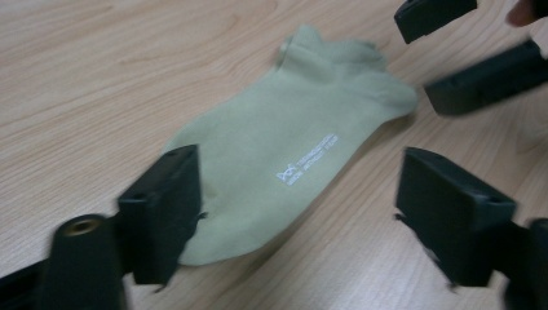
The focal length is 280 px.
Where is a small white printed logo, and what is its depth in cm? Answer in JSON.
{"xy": [295, 171], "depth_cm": 15.9}
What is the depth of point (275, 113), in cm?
17.5
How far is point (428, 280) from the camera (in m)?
0.143
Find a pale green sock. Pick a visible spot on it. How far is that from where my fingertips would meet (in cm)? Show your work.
Where the fingertips would meet: pixel (298, 173), depth ≈ 11.4 cm
Pale green sock: pixel (281, 137), depth ≈ 16.8 cm
Ahead = object depth - fingertip depth = 16.8 - 11.4 = 5.4 cm
Right of the fingertips ≈ -0.5 cm
Down from the fingertips ≈ -1.8 cm
Distance = √(ahead² + right² + down²) = √(5.4² + (-0.5)² + (-1.8)²) = 5.7 cm
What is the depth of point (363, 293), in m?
0.136
